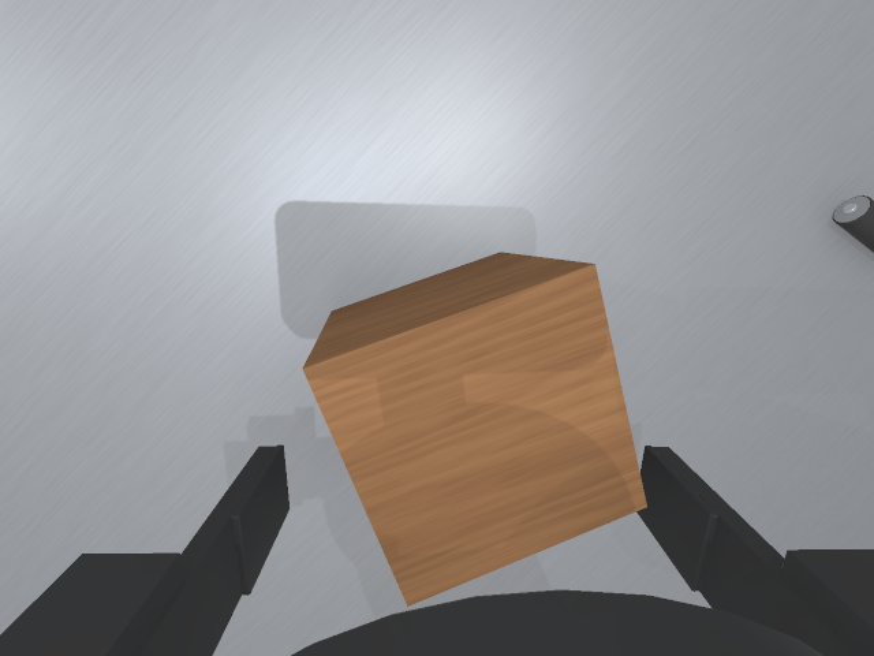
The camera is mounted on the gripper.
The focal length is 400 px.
[request] Please say if the spot at [500, 130] is on the left or right of the tool.
[reply] Right
[request] Which way, and how far, should the hand shift sideways to be centered on the spot at [339, 164] (cm)?
[reply] Left 3.3 cm
[request] How far is the cube near [478, 416] from the fingertips, broken down into sideways, up-down and forward-back (cm)?
[reply] Right 0.0 cm, up 2.6 cm and back 1.7 cm
[request] The spot at [770, 40] closer than 8.8 cm to the fingertips? True or false?
[reply] False
[request] Still short of the spot at [339, 164] after the jaws advance 9 cm straight ahead? True or false?
[reply] False
[request] Tell me whether the hand should shift up or down, as the wrist camera sees it, to point at the spot at [500, 130].
[reply] Up
[request] In its own camera frame, must the tool tip rise or drop to point straight at the spot at [339, 164]?
[reply] Up
